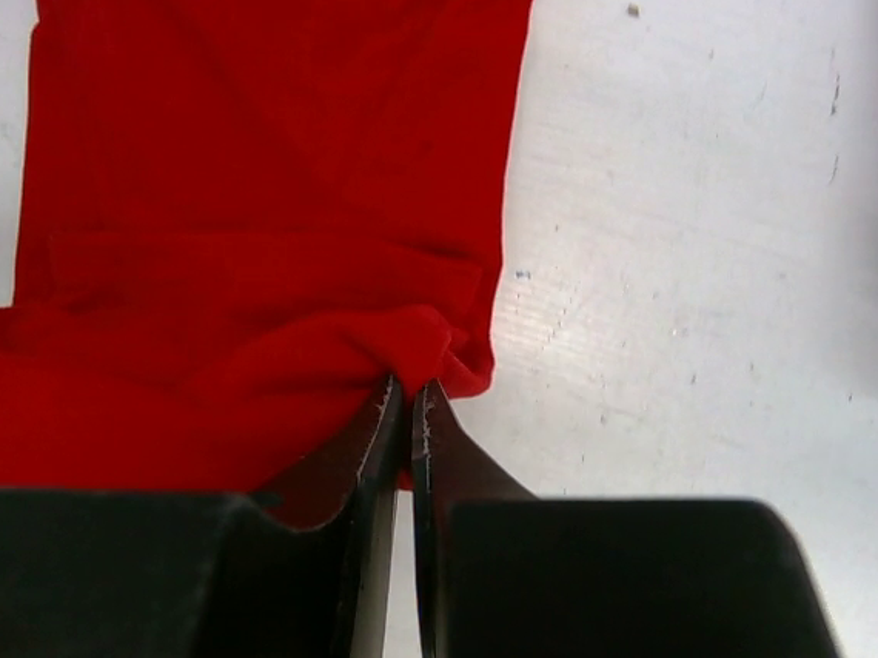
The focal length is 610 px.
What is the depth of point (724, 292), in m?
0.29
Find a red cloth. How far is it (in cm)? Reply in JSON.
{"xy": [268, 130], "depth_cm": 25.7}
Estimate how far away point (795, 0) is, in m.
0.30
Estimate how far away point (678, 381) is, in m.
0.29
